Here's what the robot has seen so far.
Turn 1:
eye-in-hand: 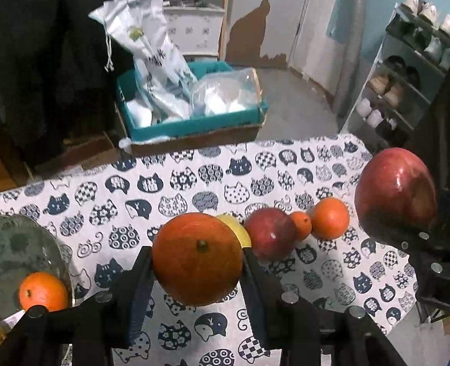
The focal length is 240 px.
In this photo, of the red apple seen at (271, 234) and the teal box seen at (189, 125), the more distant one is the teal box.
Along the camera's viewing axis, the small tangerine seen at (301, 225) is 32.1 centimetres out.
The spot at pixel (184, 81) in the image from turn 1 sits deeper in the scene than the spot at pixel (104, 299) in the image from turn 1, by 47.3 centimetres.
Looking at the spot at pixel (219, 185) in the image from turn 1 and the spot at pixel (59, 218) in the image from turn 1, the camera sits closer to the spot at pixel (59, 218) in the image from turn 1.
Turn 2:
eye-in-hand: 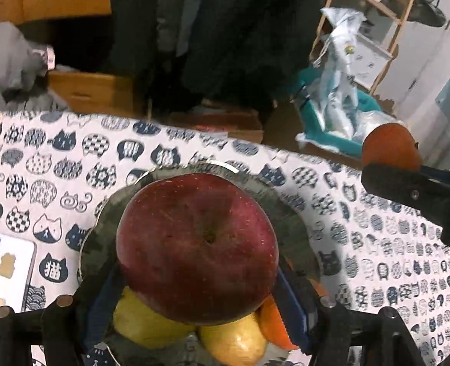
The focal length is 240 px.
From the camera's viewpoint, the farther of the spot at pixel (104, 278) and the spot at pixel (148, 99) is the spot at pixel (148, 99).
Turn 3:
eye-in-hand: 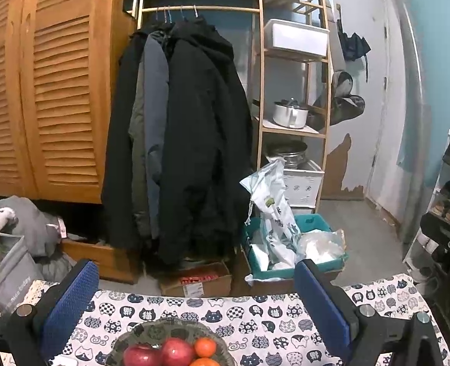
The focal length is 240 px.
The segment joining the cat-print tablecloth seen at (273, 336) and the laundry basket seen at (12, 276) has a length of 65.9 centimetres.
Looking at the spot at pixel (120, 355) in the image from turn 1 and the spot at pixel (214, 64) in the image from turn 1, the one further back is the spot at pixel (214, 64) in the image from turn 1.
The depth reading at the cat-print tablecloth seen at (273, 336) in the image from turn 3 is 43.7 centimetres.
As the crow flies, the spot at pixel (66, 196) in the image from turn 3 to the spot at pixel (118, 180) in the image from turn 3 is 29.7 centimetres.
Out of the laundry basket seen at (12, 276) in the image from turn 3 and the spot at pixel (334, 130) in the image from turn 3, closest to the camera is the laundry basket seen at (12, 276) in the image from turn 3.
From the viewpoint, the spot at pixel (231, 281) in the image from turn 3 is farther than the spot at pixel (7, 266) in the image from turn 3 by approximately 52.5 centimetres.
